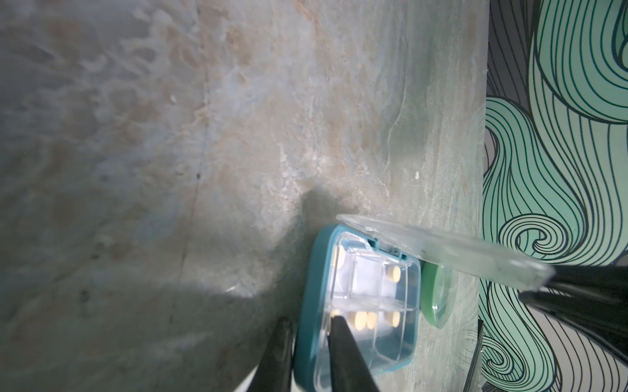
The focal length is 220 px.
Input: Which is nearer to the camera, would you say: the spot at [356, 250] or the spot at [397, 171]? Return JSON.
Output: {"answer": "spot at [356, 250]"}
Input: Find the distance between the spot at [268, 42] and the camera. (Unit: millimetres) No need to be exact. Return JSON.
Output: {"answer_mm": 87}
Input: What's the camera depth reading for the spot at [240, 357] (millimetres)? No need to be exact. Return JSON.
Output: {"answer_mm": 87}
